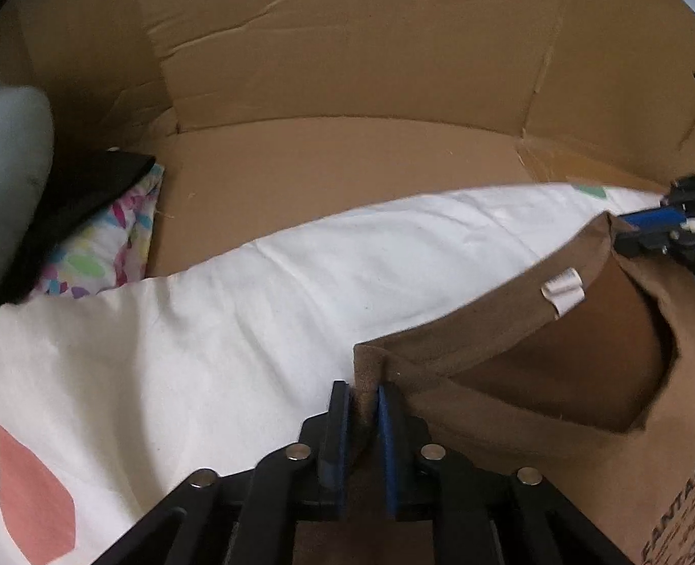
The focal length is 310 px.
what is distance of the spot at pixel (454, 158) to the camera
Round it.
approximately 21 cm
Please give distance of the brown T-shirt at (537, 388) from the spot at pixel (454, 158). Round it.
approximately 17 cm
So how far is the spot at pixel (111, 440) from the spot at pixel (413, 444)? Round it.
approximately 12 cm
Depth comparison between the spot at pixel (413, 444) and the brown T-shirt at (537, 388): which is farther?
the brown T-shirt at (537, 388)
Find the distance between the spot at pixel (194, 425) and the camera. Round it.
approximately 11 cm
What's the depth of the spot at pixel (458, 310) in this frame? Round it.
approximately 13 cm
